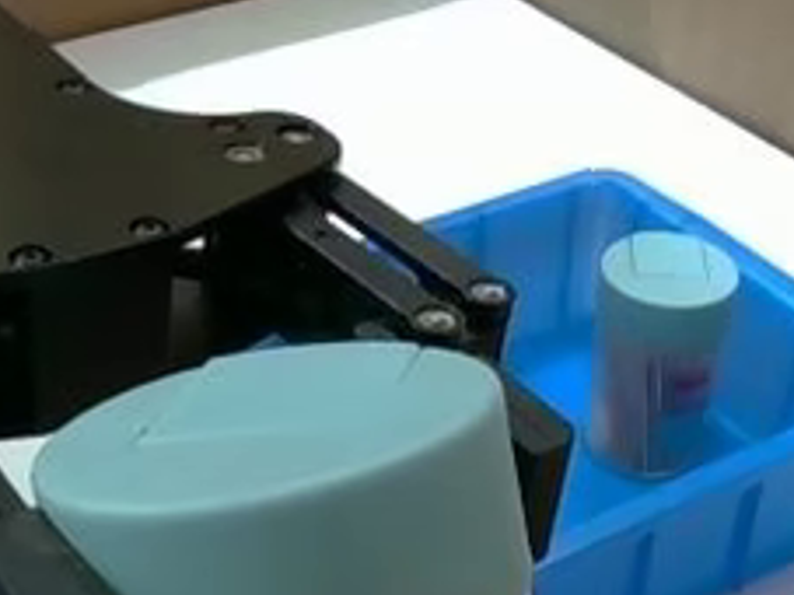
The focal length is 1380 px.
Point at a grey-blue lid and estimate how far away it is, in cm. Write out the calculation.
Position in the image: (302, 512)
Edges: (88, 560), (514, 482)
Span in pixels = sqrt((514 - 88)**2 + (560 - 482)**2) = 433 px
True span ~ 4.2 cm
Distance = focal length * true span / span in pixels = 1380 * 4.2 / 433 = 13.4 cm
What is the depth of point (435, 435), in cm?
12.8
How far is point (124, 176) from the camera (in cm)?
18.2
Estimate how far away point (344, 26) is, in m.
0.846
